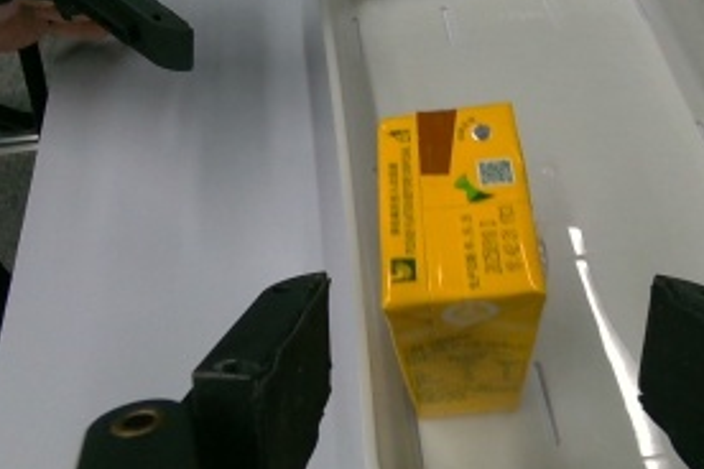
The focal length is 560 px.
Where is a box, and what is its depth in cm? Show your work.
Pixel: (462, 243)
Opposite edges: (381, 271), (540, 252)
Apparent size = sqrt((540 - 381)^2 + (271 - 252)^2) = 160 px
True size ≈ 4.0 cm
Distance from the camera = focal length * true size / apparent size = 560 * 4.0 / 160 = 14.0 cm
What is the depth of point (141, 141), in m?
0.31
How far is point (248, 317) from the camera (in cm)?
8.1
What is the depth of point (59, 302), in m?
0.26
